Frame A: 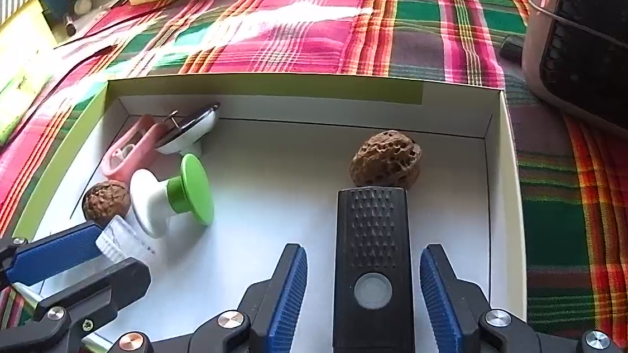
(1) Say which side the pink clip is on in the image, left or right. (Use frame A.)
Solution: Left
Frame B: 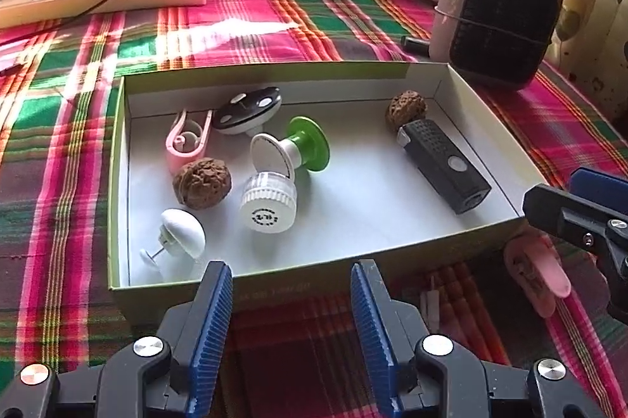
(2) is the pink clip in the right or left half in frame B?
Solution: Left
